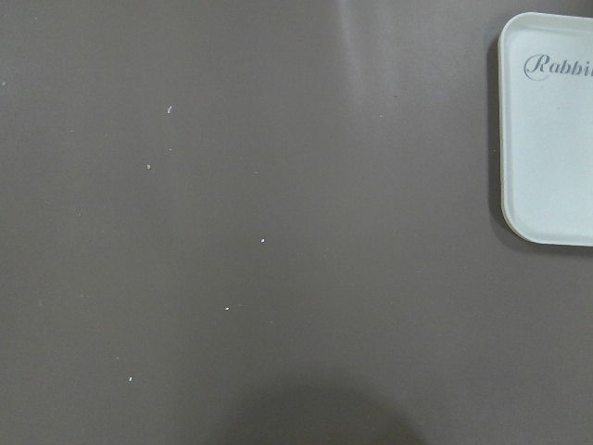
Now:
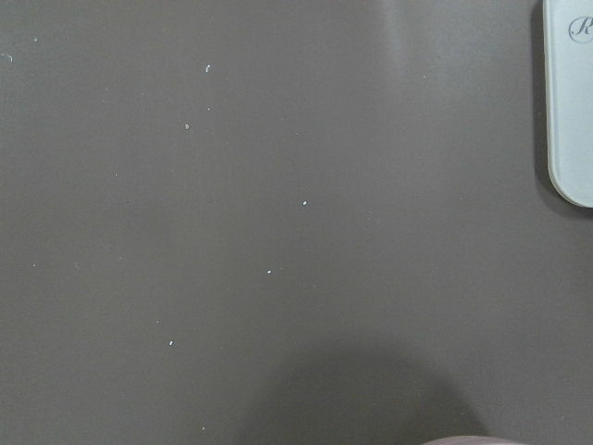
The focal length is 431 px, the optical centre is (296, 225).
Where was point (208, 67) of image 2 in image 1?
[170, 108]
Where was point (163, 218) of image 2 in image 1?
[124, 256]
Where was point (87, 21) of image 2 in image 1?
[53, 65]
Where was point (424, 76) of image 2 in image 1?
[381, 115]
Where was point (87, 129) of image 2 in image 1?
[52, 170]
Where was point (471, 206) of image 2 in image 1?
[425, 242]
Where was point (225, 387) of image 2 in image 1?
[183, 421]
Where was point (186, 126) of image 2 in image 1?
[148, 166]
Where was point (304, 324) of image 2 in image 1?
[260, 360]
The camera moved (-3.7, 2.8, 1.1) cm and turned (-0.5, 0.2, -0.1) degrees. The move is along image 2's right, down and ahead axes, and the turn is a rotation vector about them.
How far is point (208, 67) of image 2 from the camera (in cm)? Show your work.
Match in image 1: (170, 108)
Lens distortion: small
With the camera's turn undone = (170, 108) rotated by (0.5, -0.2, 0.1) degrees = (168, 104)
Disparity in x = 168 - 208 = -40 px
Pixels from centre = 168 - 296 = -128 px
Depth = (focal length × move right - pixels from centre × move ahead) / disparity = (431 × (-3.7) - (-128) × 1.1) / (-40) = (-1594.7 - (-140.8)) / (-40) = -1453.9 / (-40) = 36.3 cm
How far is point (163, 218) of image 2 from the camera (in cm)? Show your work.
Match in image 1: (124, 256)
Lens distortion: small
With the camera's turn undone = (124, 256) rotated by (0.5, -0.2, 0.1) degrees = (122, 252)
Disparity in x = 122 - 163 = -41 px
Pixels from centre = 122 - 296 = -174 px
Depth = (focal length × move right - pixels from centre × move ahead) / disparity = (431 × (-3.7) - (-174) × 1.1) / (-41) = (-1594.7 - (-191.4)) / (-41) = -1403.3 / (-41) = 34.2 cm
